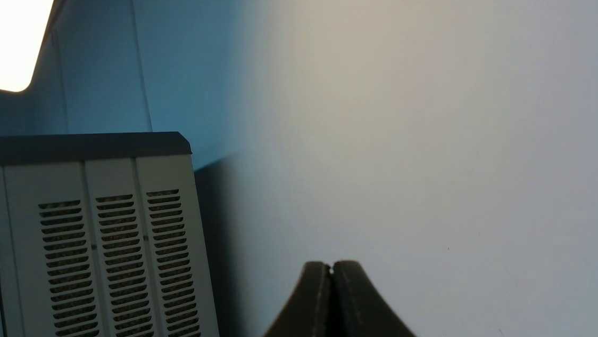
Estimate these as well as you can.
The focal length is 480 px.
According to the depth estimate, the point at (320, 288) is 98 mm from the camera.
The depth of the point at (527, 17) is 568 mm.
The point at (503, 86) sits 599 mm from the camera.
